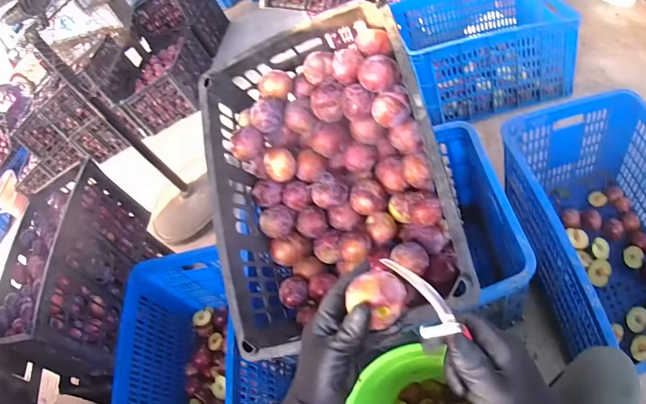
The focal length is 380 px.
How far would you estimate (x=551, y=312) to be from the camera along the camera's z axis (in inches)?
28.17

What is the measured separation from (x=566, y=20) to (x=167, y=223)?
4.994 ft

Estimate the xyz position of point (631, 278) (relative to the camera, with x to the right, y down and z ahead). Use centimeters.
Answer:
(69.9, 15.3, 65.2)

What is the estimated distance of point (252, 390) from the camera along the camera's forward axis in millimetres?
690

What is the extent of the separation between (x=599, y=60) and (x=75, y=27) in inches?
95.42

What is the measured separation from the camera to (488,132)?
1018 mm

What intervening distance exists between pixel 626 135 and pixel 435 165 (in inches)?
23.84

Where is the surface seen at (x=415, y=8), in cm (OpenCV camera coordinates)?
(29.6, -68.7, 119.6)

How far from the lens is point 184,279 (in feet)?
3.304

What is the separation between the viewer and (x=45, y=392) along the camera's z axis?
1.264m

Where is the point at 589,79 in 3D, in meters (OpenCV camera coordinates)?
(0.880, -0.458, 1.032)

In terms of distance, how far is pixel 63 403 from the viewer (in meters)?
1.165

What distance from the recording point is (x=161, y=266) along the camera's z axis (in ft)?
3.213

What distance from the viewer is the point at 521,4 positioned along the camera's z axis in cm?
109.3

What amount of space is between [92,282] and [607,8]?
2113mm

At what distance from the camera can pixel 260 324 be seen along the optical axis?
57.0 centimetres
